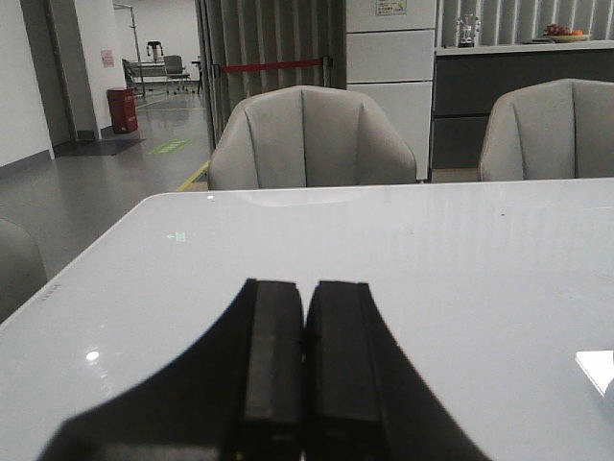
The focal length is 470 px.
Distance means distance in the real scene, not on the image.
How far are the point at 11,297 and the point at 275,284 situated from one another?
723mm

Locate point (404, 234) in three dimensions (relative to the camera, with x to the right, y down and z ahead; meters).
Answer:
(0.138, 0.037, 0.671)

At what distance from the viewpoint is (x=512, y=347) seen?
1.378 ft

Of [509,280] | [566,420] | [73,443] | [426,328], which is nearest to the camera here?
[73,443]

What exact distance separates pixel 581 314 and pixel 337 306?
454mm

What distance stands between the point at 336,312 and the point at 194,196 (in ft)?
2.693

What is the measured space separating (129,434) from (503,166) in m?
1.040

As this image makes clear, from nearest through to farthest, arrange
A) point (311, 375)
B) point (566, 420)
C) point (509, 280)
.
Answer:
point (311, 375), point (566, 420), point (509, 280)

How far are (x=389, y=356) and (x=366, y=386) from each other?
1.0cm

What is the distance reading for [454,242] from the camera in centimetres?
63.8

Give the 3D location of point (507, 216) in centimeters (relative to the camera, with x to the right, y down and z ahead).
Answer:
(30.5, 1.1, 72.0)

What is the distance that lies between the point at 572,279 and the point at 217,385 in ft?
1.806

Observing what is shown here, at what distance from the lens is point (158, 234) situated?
715 millimetres

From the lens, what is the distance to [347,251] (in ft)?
2.059

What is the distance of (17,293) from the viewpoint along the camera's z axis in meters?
0.698

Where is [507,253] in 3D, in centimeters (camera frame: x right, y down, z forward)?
(25.3, 5.5, 59.8)

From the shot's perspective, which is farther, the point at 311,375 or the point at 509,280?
the point at 509,280

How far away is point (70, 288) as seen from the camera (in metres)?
0.564

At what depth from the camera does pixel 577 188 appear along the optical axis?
2.713ft

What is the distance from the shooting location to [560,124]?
41.35 inches

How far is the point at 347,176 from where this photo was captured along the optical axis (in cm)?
115.3

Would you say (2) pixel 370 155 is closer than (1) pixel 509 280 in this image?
No

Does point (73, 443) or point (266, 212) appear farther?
point (266, 212)
